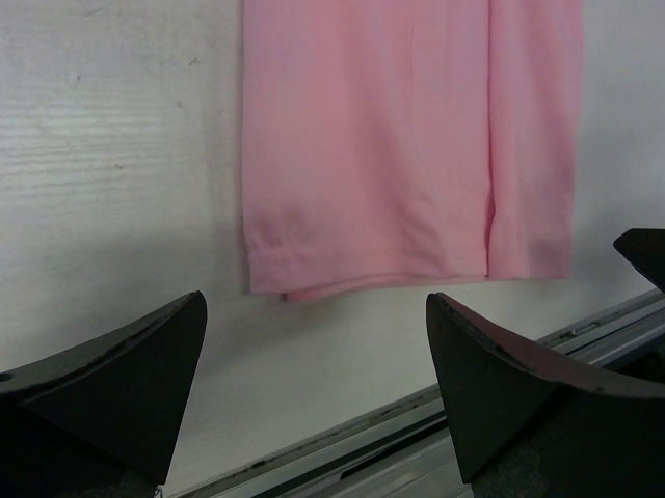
distance from camera to the rail at (416,446) (centimetres): 25.3
nearer to lens (the pink t-shirt at (406,135) / point (132,277)): point (132,277)
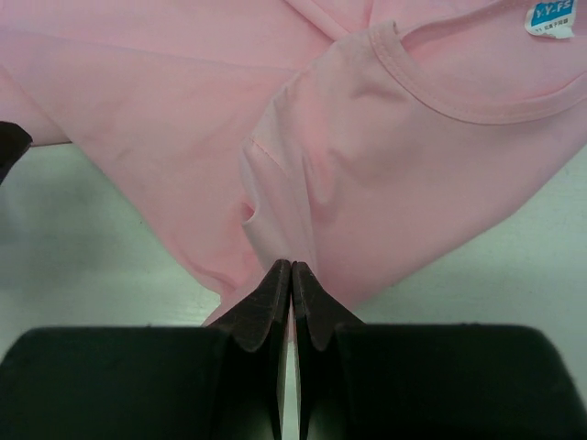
distance from camera to point (287,73) (centimetres): 25.1
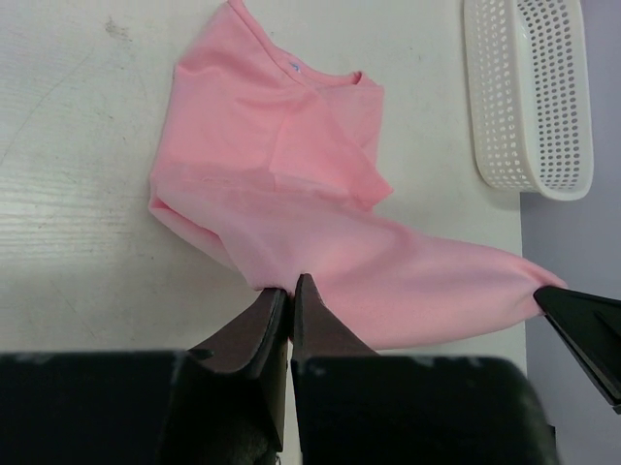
distance from camera to point (128,414) (centimetres): 3.0
